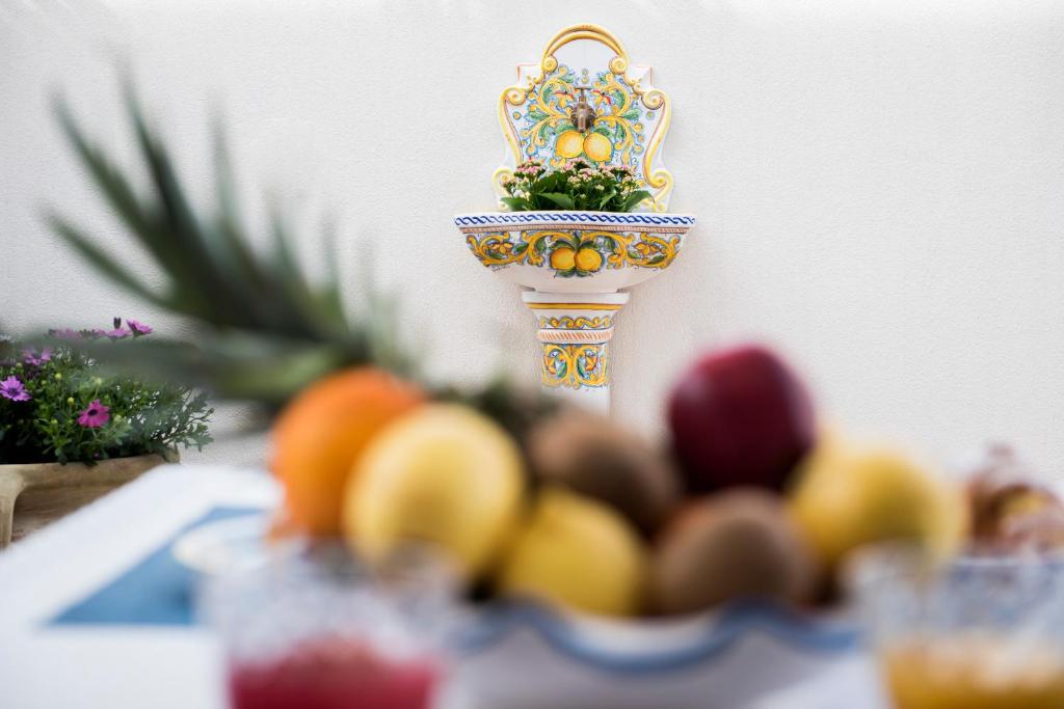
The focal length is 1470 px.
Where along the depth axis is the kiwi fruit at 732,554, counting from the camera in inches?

23

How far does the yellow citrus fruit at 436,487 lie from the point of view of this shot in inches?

23

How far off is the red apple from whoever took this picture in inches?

26

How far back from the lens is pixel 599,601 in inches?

24

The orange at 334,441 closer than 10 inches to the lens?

no

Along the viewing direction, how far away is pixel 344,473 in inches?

25

